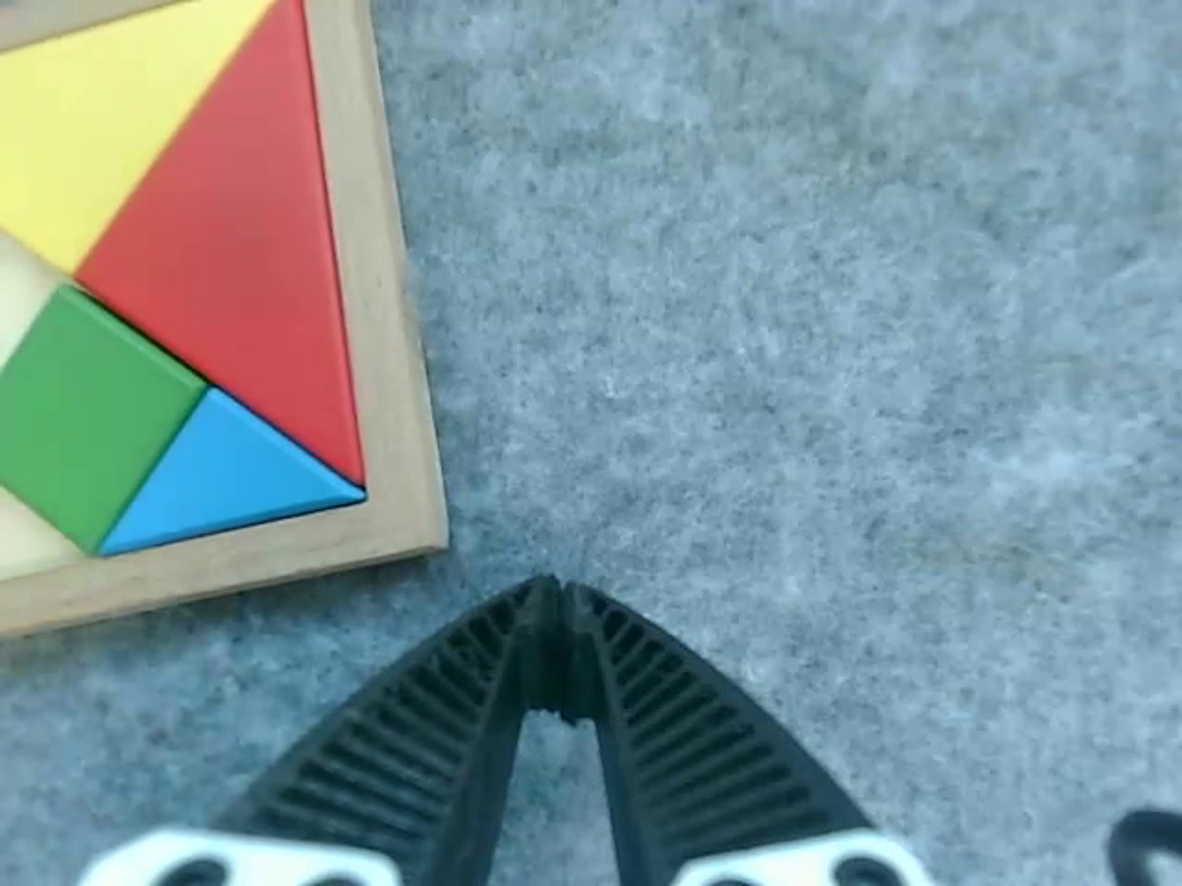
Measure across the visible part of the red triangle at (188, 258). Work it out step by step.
Physical span ≈ 4.7 cm
Edges: (79, 272), (330, 240)
Apparent span = √((330 - 79)² + (272 - 240)²) = 253 px
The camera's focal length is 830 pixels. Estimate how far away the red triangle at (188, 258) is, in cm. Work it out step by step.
Depth = focal length × physical span / apparent span = 830 × 4.7 / 253 = 15.4 cm
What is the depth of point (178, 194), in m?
0.15
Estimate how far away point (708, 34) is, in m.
0.15
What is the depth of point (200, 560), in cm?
13.9
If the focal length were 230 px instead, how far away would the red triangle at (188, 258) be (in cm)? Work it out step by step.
Depth = focal length × physical span / apparent span = 230 × 4.7 / 253 = 4.3 cm
